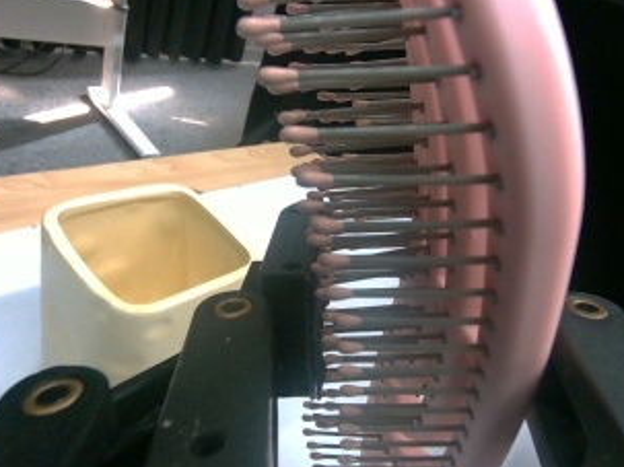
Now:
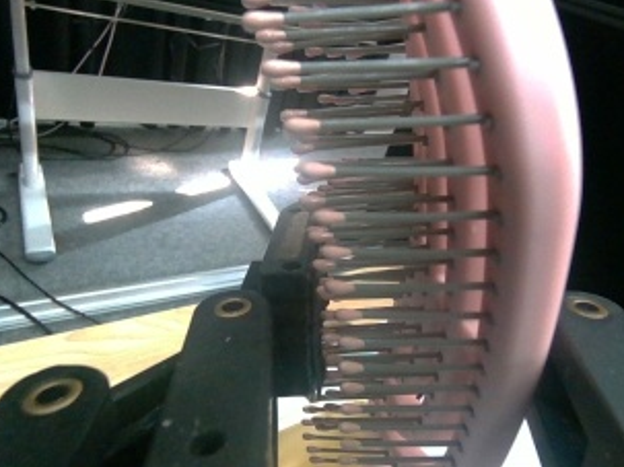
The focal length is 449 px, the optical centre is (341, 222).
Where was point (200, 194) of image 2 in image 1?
[54, 122]
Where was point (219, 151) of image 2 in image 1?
[75, 75]
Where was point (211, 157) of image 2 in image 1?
[65, 82]
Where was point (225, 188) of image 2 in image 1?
[85, 115]
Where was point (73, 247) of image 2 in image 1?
out of view
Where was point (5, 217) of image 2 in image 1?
out of view
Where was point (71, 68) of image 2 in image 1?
out of view
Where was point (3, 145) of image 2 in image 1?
out of view
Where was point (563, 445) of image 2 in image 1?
on the gripper
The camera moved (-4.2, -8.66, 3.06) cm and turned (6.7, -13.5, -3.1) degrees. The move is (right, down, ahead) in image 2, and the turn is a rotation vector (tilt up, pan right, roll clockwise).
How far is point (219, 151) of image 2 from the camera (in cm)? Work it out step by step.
In image 1: (75, 75)
Lens distortion: small
With the camera's turn undone = (75, 75) rotated by (-6.7, 13.5, 3.1) degrees = (214, 133)
Parallax in y = 133 − 151 = -18 px
Pixels from centre = 133 − 222 = -89 px
Depth = (focal length × move down − pixels from centre × move ahead) ÷ parallax = (449 × (-8.66) − (-89) × 3.06) ÷ (-18) = (-3888.34 − (-272.34)) ÷ (-18) = -3616 ÷ (-18) = 200.9 cm
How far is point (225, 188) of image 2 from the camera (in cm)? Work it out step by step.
In image 1: (85, 115)
Lens distortion: small
With the camera's turn undone = (85, 115) rotated by (-6.7, 13.5, 3.1) degrees = (218, 167)
Parallax in y = 167 − 188 = -21 px
Pixels from centre = 167 − 222 = -55 px
Depth = (focal length × move down − pixels from centre × move ahead) ÷ parallax = (449 × (-8.66) − (-55) × 3.06) ÷ (-21) = (-3888.34 − (-168.3)) ÷ (-21) = -3720.04 ÷ (-21) = 177.1 cm
